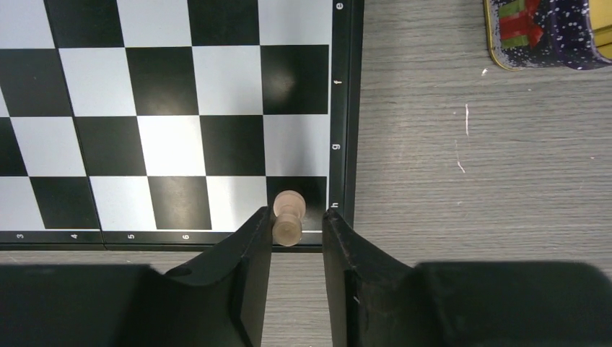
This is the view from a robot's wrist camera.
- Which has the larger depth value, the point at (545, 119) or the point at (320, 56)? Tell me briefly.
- That's the point at (545, 119).
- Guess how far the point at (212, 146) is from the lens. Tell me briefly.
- Around 15.8 cm.
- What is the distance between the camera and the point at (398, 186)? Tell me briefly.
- That's 18.0 cm.
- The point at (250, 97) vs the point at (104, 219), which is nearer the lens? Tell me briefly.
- Should be the point at (250, 97).
